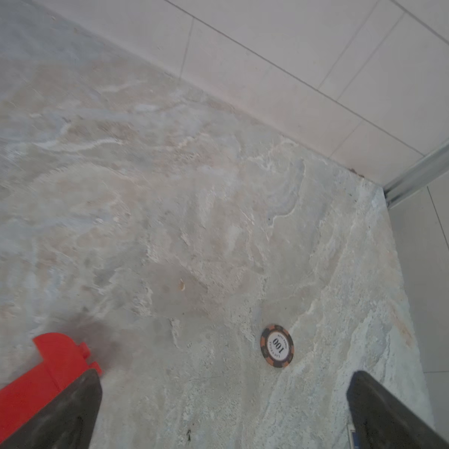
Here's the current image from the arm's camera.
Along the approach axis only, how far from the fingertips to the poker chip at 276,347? 0.131 meters
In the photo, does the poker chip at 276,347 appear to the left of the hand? no
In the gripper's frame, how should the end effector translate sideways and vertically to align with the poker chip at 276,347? right 0.054 meters, down 0.131 meters
